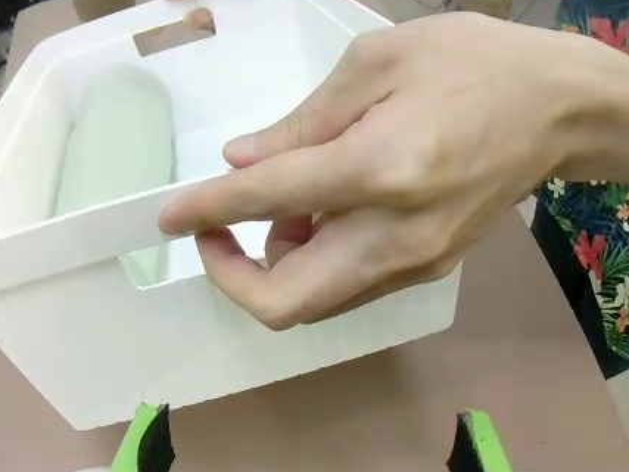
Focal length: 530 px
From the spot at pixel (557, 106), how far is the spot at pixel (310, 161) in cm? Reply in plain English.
A string stretched from the spot at pixel (557, 106) to the spot at pixel (310, 161) would measure 7.9 centimeters.
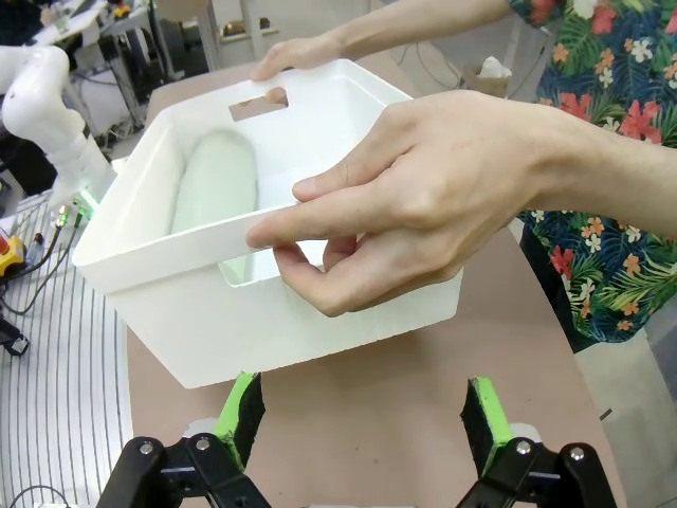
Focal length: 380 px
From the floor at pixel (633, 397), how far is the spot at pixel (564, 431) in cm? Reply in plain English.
A string stretched from the floor at pixel (633, 397) to the spot at pixel (564, 431) would measure 134.9 centimeters.
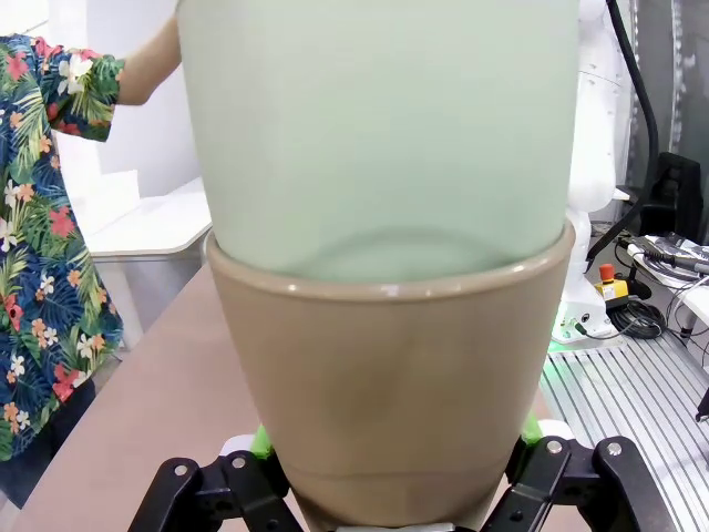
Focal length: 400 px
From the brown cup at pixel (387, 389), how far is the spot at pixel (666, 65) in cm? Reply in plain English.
A string stretched from the brown cup at pixel (387, 389) to the spot at pixel (666, 65) would measure 392.7 centimeters.
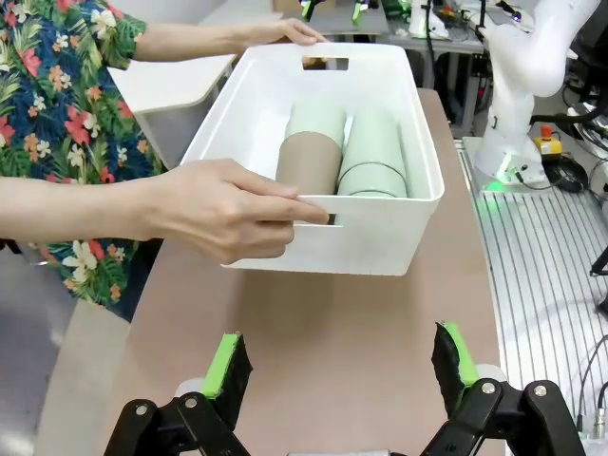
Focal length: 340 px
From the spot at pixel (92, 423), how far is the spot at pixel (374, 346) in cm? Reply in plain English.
A string stretched from the spot at pixel (92, 423) to the spot at pixel (374, 346) would measure 152.7 centimeters.
